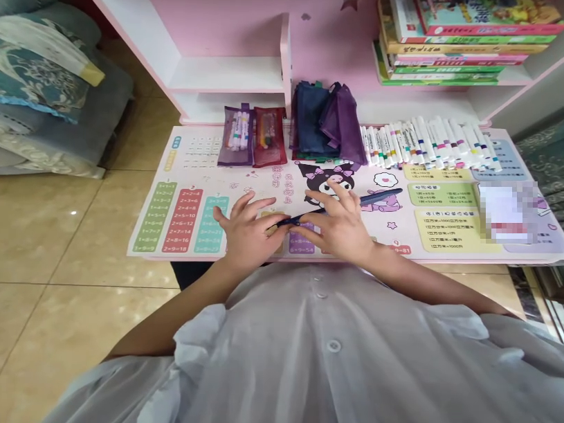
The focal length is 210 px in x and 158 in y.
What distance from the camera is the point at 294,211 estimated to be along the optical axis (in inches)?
16.92

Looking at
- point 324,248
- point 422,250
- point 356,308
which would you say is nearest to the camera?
point 356,308

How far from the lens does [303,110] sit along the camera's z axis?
1.461ft

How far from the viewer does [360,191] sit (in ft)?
1.442

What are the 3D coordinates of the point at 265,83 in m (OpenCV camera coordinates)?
(-0.036, -0.368, 0.443)

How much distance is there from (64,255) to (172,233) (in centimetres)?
115.8

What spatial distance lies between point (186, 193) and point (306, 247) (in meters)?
0.286

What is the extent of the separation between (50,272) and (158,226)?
45.83 inches

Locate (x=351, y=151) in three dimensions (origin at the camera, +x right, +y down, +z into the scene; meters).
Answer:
(0.153, -0.174, 0.449)

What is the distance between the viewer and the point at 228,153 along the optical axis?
47.4 centimetres

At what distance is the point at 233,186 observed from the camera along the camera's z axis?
45.8 cm

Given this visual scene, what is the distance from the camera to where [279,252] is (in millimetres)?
406

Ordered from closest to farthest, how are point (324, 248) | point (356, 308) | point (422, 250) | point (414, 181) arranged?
point (356, 308) < point (324, 248) < point (422, 250) < point (414, 181)

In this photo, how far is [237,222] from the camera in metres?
0.309

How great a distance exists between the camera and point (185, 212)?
1.461ft

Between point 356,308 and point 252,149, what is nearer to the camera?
point 356,308

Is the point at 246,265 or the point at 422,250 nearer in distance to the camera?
the point at 246,265

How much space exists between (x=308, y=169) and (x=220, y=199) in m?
0.204

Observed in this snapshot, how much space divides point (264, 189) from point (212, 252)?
18.9 cm

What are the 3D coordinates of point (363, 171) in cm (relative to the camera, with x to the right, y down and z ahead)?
(18.1, -11.9, 45.5)

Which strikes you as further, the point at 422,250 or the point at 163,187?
the point at 163,187

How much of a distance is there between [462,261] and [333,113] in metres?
0.464

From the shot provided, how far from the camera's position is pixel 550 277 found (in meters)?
1.031
